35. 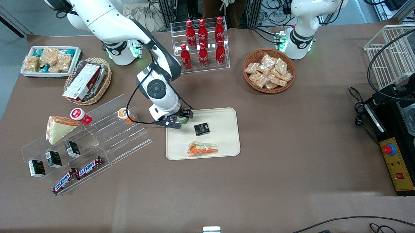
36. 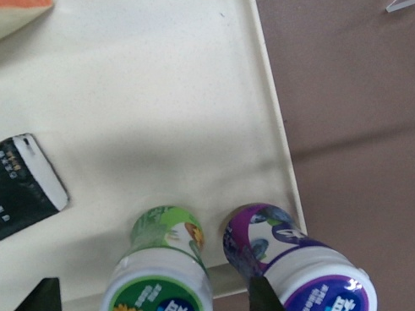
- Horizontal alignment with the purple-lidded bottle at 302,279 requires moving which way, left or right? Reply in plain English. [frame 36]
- The purple-lidded bottle at 302,279 is positioned to the gripper's right.
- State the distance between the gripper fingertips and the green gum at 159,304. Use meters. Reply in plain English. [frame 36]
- Distance from the fingertips to the green gum at 159,304: 0.011 m.
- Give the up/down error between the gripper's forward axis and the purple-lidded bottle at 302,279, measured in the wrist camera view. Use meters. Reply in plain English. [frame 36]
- In the end effector frame, the vertical misalignment between the approach axis and the purple-lidded bottle at 302,279 is 0.011 m up.
